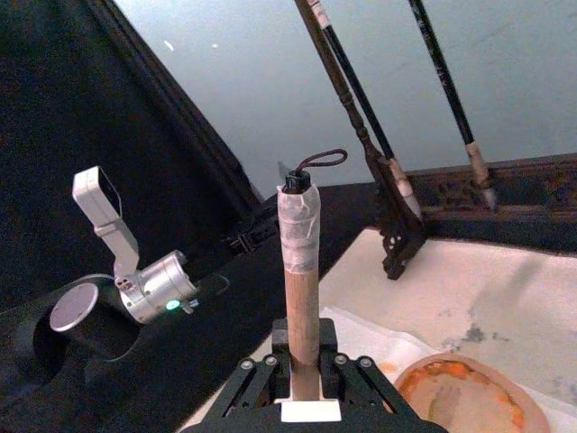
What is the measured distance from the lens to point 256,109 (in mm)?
794

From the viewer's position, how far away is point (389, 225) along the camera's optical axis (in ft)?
1.33

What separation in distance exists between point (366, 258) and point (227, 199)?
2.107ft

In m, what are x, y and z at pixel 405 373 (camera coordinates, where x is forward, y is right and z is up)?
(0.284, 0.096, -0.126)

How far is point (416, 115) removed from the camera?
51.8 cm

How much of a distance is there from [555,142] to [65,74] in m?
0.99

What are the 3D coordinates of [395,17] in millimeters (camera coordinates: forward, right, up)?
(444, 137, 251)

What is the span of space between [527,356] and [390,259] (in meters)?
0.17

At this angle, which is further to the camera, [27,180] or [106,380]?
[27,180]

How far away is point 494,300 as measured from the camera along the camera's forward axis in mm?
314

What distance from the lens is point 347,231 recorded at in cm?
56.5

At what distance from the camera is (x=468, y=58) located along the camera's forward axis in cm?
41.6

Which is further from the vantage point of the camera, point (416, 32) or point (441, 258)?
point (416, 32)

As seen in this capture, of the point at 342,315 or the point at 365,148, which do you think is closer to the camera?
the point at 365,148

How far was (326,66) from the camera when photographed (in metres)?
0.34

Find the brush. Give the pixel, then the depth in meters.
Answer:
[300, 289], 0.126 meters

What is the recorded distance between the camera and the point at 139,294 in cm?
38.5

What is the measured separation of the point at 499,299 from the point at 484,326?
0.03 metres
